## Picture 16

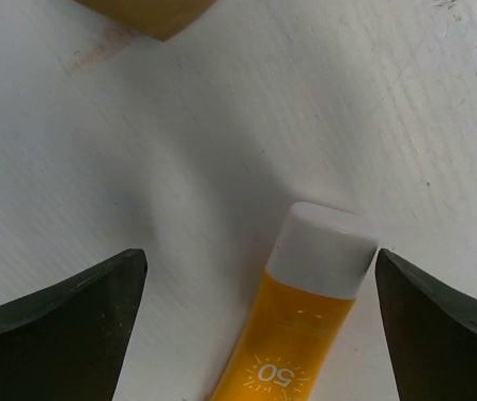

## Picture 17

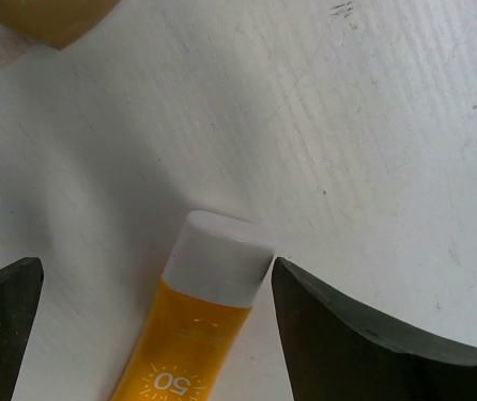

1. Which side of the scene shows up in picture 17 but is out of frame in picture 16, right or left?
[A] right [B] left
[A]
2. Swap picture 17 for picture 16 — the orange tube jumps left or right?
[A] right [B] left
[A]
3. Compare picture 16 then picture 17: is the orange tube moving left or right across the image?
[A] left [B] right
[A]
